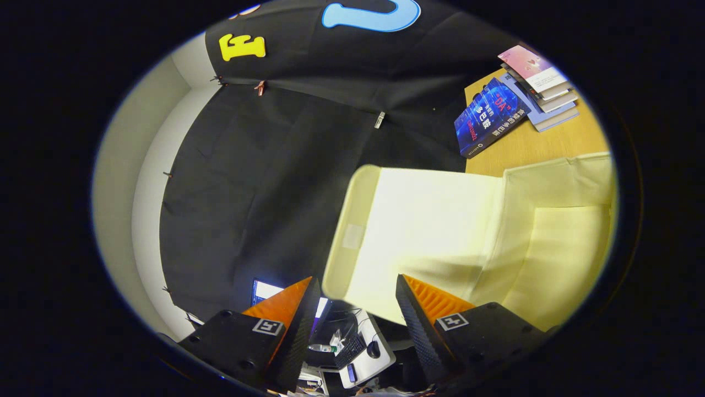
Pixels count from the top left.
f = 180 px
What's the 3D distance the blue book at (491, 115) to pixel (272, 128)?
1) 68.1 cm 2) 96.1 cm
2)
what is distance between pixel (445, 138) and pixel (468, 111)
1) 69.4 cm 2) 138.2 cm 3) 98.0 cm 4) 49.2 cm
4)
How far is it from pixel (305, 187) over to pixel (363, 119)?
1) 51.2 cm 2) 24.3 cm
1)
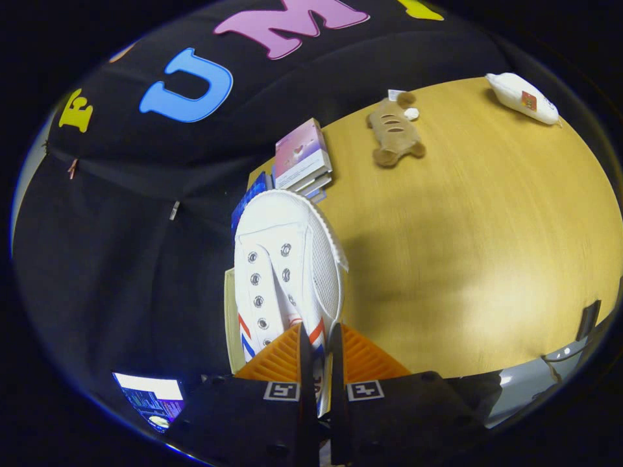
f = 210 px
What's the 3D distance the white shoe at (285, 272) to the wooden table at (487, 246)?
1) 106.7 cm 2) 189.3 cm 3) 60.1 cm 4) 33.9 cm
4)
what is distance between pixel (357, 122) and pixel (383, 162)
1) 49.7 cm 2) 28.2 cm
2)
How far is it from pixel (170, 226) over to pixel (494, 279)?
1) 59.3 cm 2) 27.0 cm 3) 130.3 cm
3)
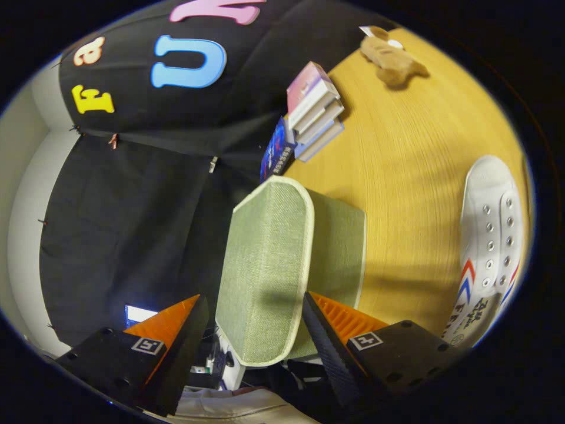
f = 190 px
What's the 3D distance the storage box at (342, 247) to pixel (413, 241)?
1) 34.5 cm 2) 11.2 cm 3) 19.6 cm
2)
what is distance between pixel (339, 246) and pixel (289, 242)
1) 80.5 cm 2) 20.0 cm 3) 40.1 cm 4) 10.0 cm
4)
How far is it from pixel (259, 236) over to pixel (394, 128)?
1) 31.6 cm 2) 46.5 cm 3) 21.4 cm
1)
